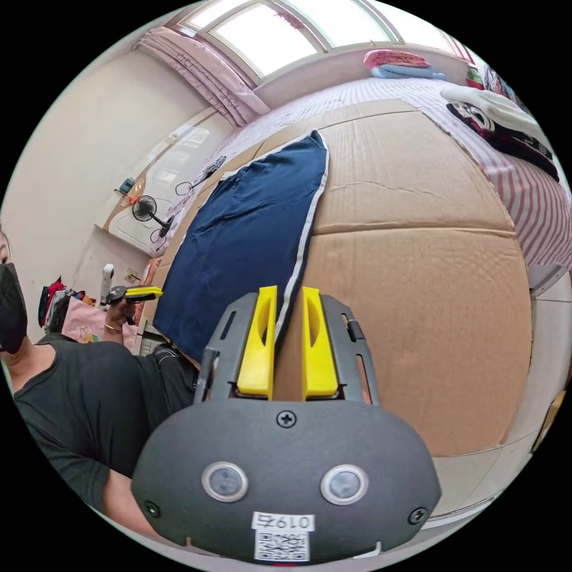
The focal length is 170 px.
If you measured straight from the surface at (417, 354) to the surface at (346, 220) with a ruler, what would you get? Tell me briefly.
I get 256 mm.

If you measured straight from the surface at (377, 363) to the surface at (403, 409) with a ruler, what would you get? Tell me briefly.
I get 75 mm.

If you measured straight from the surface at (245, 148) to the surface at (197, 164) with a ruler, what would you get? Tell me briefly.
I get 1224 mm.

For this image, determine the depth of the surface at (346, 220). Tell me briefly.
About 292 mm.

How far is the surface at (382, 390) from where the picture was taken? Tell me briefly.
The camera is 173 mm from the surface at (382, 390).

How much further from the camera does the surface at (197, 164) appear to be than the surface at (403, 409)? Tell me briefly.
Roughly 1656 mm farther from the camera.

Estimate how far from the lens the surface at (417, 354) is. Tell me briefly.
I'd estimate 167 mm.

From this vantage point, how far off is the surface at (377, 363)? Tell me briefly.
Somewhere near 190 mm.

